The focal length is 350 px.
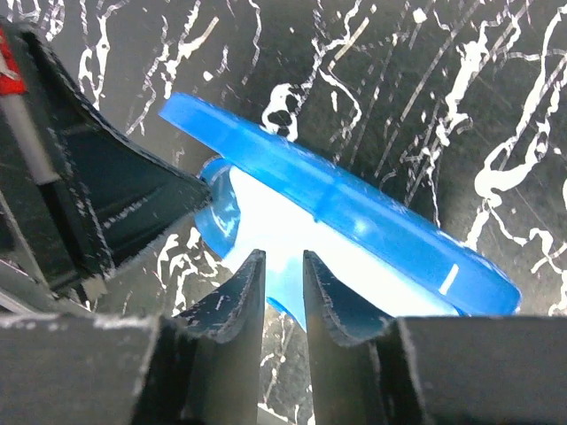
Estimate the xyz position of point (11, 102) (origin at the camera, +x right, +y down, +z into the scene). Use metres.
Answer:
(-0.085, -0.035, 0.106)

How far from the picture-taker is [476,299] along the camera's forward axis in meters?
0.123

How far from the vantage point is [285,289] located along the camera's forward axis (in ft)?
0.697

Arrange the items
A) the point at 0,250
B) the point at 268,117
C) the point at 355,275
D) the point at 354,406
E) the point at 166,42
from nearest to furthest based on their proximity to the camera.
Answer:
the point at 354,406 → the point at 0,250 → the point at 355,275 → the point at 268,117 → the point at 166,42

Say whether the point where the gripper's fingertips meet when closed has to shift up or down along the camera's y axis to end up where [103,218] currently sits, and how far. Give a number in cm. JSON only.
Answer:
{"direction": "up", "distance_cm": 1.8}

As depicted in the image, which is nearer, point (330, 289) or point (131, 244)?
point (330, 289)

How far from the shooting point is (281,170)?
0.477 feet

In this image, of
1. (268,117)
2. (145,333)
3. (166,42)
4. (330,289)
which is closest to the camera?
(145,333)

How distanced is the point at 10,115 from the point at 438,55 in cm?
19.8

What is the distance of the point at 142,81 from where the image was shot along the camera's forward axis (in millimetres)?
253

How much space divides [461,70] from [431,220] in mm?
83

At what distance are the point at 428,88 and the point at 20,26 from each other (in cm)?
18.4

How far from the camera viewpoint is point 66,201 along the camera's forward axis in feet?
0.422

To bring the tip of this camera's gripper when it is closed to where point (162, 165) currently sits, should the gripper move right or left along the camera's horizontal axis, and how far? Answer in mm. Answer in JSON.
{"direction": "left", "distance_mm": 62}

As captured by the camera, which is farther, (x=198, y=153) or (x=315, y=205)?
(x=198, y=153)

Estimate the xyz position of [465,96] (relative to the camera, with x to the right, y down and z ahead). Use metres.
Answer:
(0.097, -0.065, 0.186)

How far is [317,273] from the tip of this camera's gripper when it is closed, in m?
0.036

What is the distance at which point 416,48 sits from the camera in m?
0.194

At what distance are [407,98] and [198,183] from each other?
13.0 centimetres

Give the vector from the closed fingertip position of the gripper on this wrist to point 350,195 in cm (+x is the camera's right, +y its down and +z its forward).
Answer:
(2.6, -2.8, -1.3)

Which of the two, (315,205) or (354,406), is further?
(315,205)

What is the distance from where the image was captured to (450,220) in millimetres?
189

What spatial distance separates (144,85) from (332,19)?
141 mm

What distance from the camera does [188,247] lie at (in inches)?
9.51

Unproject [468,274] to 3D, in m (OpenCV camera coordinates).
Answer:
(0.065, 0.021, 0.124)

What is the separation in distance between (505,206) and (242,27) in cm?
19.3

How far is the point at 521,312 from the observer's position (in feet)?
0.585
